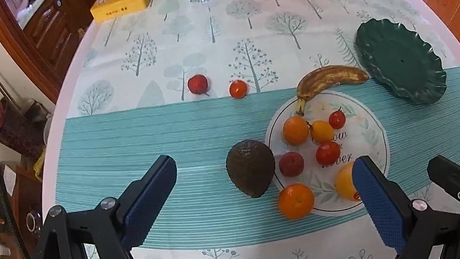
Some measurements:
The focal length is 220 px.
Reading the scene right to left like a line of text, which comes first, the spotted banana or the tomato at (238, 89)?
Answer: the spotted banana
Suppose we store range-from-camera for the small orange at (296, 201) and the spotted banana. Which gets the minimum of the two ranges, the small orange at (296, 201) or the spotted banana?
Answer: the small orange
Between the spotted banana and the image centre, which has the larger pixel x-coordinate, the centre or the object?
Answer: the object
